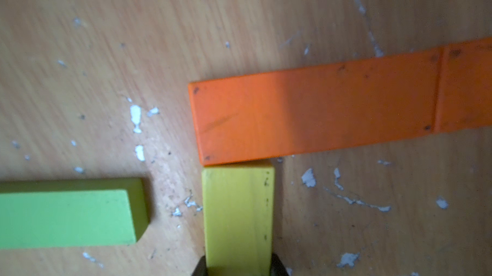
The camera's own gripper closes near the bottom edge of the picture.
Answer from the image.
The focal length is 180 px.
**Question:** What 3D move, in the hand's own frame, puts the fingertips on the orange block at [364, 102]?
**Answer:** 4.7 cm right, 7.6 cm up and 0.6 cm forward, gripper frame.

